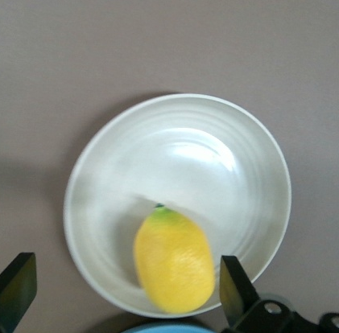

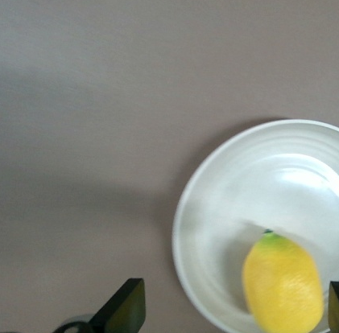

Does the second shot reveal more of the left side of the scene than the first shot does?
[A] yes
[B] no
[A] yes

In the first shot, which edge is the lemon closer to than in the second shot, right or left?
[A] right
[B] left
[B] left

